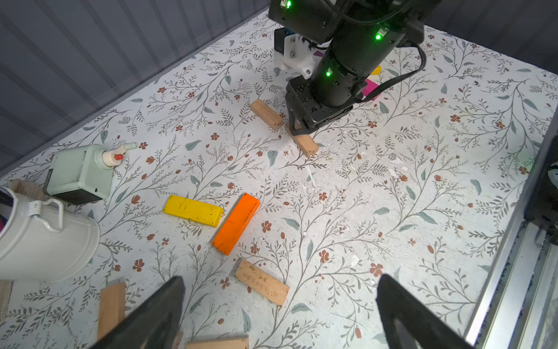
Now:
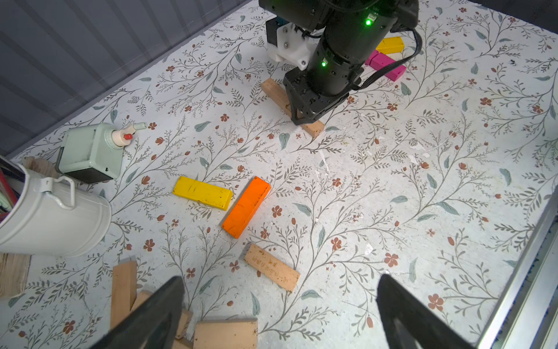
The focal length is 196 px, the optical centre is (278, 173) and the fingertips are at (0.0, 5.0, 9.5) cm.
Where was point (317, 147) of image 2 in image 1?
[304, 163]
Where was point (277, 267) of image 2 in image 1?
[268, 282]
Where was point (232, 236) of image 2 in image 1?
[222, 253]
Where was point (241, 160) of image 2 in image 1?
[231, 177]
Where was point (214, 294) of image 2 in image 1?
[205, 313]
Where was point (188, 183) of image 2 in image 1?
[179, 201]
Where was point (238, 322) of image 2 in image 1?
[229, 340]
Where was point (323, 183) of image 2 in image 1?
[310, 197]
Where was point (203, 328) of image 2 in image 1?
[193, 348]
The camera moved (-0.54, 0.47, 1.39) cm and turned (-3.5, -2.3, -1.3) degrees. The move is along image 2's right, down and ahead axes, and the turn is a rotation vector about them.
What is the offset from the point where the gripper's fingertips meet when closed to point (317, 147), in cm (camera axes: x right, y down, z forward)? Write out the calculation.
In image 1: (304, 163)
Lens distortion: small
Without the rotation = (304, 163) rotated by (3.5, 2.3, 1.3) degrees = (313, 152)
Disparity in y = 152 − 147 = 5 px, too small to triangulate
Depth ≈ 33.6 cm
Right of the camera ≈ 6.7 cm
Down from the camera ≈ -4.1 cm
From the fingertips = (right, down, depth) − fingertips = (6.7, -4.1, 33.6) − (0.0, 5.0, 9.5) = (6.7, -9.1, 24.1) cm
Between the fingers? no
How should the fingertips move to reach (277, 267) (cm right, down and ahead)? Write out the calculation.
In image 1: (268, 282)
Lens distortion: small
Without the rotation = (268, 282) rotated by (3.5, 2.3, 1.3) degrees = (274, 267)
Disparity in x = 274 − 277 = -3 px, too small to triangulate
Depth ≈ 25.5 cm
Right of the camera ≈ -0.1 cm
Down from the camera ≈ 11.5 cm
From the fingertips = (right, down, depth) − fingertips = (-0.1, 11.5, 25.5) − (0.0, 5.0, 9.5) = (-0.1, 6.5, 16.0) cm
Between the fingers? no
